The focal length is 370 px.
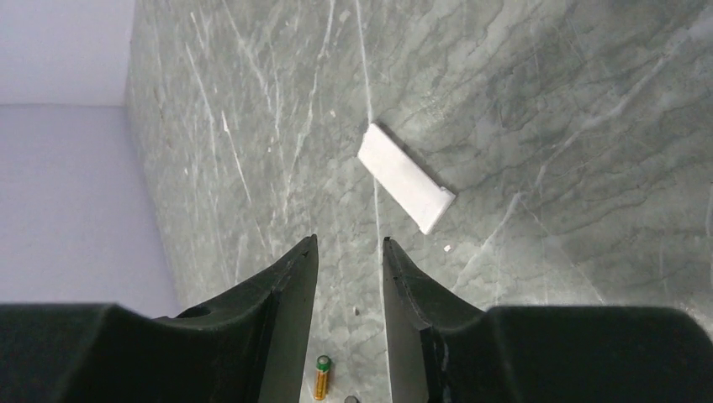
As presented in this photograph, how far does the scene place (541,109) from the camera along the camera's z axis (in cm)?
13.1

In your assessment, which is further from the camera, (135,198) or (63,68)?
(135,198)

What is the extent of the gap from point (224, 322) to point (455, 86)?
13.3 centimetres

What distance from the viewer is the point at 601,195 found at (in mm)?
121

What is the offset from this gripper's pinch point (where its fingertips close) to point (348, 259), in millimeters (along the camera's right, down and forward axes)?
(-4, 21, 92)

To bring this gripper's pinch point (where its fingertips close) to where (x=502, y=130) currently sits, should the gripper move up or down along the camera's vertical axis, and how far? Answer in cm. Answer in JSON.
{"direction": "up", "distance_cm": 4.6}

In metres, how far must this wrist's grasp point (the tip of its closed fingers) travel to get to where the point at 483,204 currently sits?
0.060

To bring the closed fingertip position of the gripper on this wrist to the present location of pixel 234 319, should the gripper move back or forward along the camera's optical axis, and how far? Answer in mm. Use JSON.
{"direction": "back", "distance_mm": 83}

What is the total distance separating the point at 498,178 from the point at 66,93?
0.845 metres

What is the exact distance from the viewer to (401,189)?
186mm

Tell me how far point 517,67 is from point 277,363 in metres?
0.126

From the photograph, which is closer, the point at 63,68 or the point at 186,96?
the point at 186,96

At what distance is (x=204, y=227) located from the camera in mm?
481

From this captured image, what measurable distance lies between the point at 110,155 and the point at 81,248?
0.200 metres

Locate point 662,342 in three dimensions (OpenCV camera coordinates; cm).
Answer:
(2.6, 1.2, 3.1)

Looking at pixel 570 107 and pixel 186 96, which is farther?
pixel 186 96

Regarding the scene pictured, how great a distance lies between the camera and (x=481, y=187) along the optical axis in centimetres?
15.5

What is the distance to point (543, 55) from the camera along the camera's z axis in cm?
12.7

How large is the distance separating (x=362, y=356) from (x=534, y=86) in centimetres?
20.2

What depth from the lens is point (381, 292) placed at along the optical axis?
22.2 centimetres

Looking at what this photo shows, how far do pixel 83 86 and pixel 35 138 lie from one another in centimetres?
13.8

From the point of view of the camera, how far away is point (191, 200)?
19.81 inches

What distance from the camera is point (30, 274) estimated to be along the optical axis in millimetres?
633

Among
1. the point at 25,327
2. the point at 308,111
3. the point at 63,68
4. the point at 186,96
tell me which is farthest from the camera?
the point at 63,68

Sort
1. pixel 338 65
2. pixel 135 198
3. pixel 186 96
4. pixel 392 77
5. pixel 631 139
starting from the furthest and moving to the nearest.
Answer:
pixel 135 198
pixel 186 96
pixel 338 65
pixel 392 77
pixel 631 139

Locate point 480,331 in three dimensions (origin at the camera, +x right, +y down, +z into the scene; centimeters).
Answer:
(1.1, 1.3, 3.5)

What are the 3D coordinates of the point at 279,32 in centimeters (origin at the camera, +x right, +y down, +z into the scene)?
(-5.8, -11.6, 25.2)
